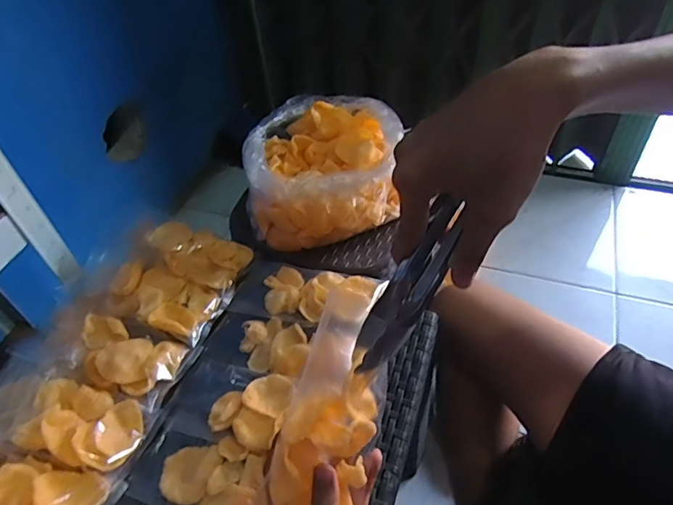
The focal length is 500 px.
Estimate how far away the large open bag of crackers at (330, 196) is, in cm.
70.2
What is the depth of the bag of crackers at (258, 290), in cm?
62.7
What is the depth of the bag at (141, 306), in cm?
62.9
